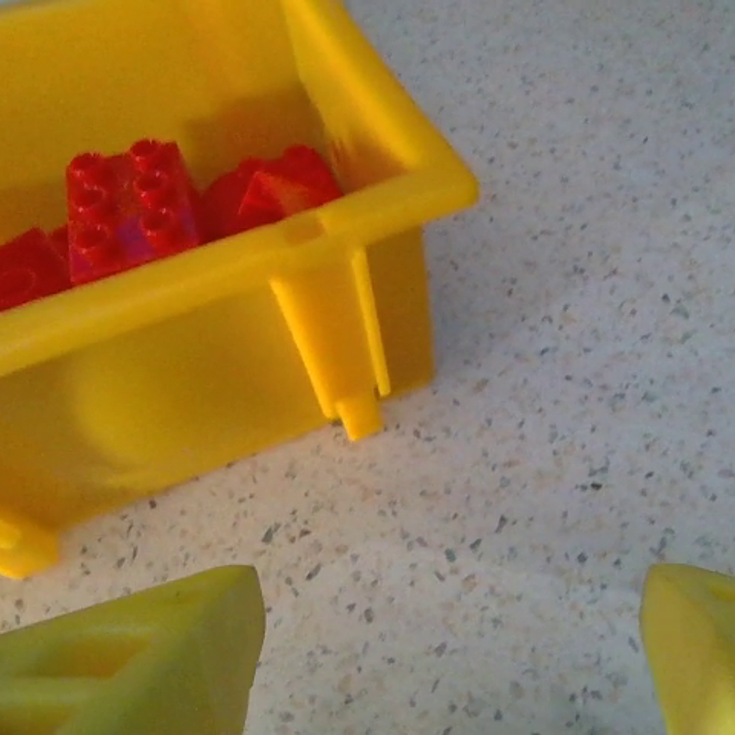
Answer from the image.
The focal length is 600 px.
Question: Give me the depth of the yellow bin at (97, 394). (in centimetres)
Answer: Roughly 11.6cm.

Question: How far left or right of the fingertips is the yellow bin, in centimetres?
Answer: Close to 6.9cm to the left.

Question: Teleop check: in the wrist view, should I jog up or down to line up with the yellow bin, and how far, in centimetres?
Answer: Just 1.7cm up.

